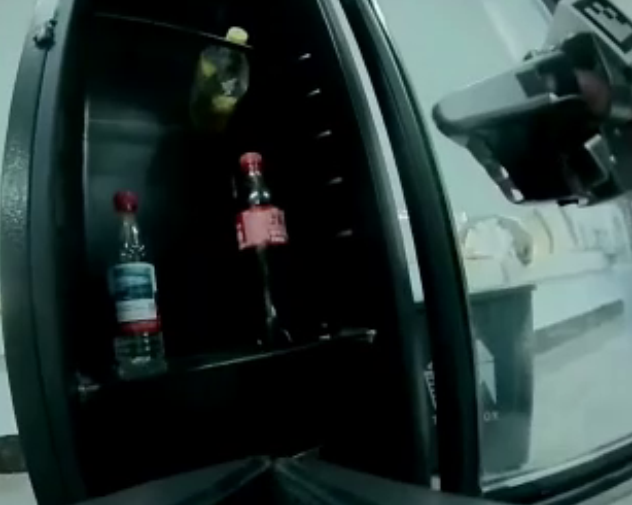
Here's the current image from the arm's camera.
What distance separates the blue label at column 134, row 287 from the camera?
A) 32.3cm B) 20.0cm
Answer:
A
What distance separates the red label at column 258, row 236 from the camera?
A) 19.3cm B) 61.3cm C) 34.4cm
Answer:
C
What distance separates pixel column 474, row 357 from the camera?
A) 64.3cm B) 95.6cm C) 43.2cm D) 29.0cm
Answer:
D
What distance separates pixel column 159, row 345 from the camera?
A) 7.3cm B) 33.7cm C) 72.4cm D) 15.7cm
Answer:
B
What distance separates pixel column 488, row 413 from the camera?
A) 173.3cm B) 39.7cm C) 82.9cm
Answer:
B
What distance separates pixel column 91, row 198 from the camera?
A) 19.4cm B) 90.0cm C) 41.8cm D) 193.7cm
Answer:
C
